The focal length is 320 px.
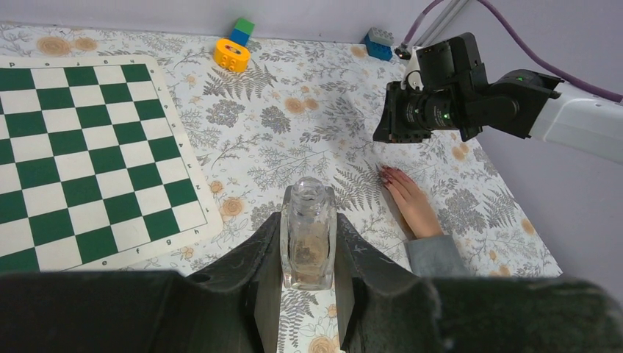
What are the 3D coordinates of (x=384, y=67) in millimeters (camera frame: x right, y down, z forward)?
(185, -290, 812)

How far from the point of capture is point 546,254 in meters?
0.729

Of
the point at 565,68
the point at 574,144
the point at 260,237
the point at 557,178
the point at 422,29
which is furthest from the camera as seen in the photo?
the point at 422,29

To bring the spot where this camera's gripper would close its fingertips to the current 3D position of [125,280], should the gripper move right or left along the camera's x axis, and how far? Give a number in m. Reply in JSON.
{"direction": "left", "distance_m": 0.018}

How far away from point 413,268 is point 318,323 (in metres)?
0.205

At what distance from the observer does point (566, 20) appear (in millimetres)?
661

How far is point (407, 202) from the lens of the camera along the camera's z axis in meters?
0.571

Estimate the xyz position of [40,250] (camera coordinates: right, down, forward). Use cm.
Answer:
(-30.6, 7.9, 35.0)

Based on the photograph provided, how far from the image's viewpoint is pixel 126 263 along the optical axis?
0.379 meters

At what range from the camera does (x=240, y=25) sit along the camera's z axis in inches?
24.11

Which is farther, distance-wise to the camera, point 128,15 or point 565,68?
point 565,68

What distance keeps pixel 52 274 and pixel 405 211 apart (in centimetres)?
57.0

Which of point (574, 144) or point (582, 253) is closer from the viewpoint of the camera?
point (574, 144)

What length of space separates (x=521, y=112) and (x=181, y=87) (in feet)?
1.632

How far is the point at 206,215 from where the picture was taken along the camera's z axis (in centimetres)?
44.6

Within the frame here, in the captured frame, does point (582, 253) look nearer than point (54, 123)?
No

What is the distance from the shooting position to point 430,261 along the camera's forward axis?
0.537m

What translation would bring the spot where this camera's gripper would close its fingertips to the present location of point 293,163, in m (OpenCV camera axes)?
(-0.032, -0.047, 0.403)

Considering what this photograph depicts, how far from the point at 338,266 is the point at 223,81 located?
21.08 inches

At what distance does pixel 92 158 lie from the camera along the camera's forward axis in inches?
16.45

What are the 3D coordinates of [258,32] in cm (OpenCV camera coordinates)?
(-11.7, -31.5, 67.3)

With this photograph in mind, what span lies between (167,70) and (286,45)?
271mm

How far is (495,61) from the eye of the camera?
0.794 metres

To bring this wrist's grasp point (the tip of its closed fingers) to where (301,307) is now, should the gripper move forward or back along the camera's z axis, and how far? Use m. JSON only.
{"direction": "forward", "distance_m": 0.294}

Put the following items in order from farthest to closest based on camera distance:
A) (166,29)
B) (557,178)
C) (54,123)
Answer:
(557,178) > (166,29) > (54,123)

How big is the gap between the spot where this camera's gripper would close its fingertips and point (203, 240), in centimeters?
32.2

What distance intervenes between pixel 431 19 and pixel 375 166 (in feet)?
1.713
